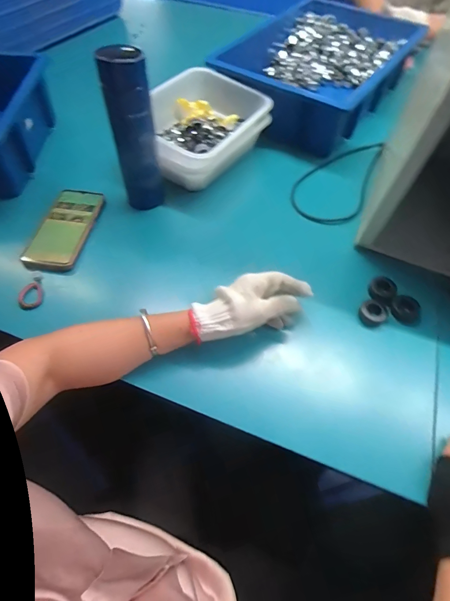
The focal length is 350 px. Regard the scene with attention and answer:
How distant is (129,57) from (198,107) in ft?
0.918

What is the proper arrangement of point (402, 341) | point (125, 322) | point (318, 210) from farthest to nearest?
1. point (318, 210)
2. point (402, 341)
3. point (125, 322)

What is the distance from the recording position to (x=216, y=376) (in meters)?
0.461

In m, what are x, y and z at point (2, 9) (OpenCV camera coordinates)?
(-0.645, -0.844, 1.009)

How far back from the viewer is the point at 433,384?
44.1cm

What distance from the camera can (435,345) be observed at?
1.538 ft

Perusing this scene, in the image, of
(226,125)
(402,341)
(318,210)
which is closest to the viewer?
(402,341)

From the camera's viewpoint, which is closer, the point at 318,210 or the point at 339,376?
the point at 339,376

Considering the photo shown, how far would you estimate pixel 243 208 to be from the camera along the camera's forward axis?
655 mm

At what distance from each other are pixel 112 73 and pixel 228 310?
0.353 metres

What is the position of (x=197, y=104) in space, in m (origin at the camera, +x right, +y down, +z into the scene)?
(-0.056, -0.404, 0.716)

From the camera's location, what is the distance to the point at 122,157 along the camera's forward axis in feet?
1.935

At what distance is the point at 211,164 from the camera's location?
22.97 inches

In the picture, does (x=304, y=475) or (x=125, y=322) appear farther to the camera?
(x=304, y=475)

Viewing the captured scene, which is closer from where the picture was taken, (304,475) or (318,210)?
(304,475)

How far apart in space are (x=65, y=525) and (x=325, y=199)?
0.602m

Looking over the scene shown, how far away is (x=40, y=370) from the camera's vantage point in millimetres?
394

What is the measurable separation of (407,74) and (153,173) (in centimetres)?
82.7

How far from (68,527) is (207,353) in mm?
233

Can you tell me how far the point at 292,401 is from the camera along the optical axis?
47.0cm

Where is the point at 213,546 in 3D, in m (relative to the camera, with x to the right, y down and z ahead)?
(-0.017, 0.348, 0.492)

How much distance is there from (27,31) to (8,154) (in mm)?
778

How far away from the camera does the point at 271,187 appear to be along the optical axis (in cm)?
65.3
